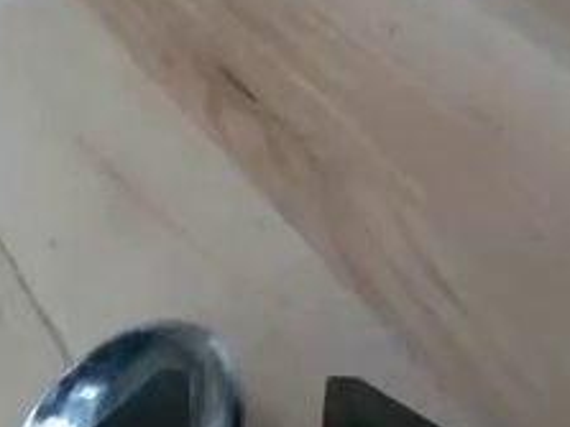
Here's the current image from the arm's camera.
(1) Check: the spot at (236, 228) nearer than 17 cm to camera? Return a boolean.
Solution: True
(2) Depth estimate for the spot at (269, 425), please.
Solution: 12.3 cm.
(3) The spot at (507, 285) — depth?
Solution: 11.6 cm.
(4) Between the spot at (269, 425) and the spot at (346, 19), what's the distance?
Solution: 6.7 cm.
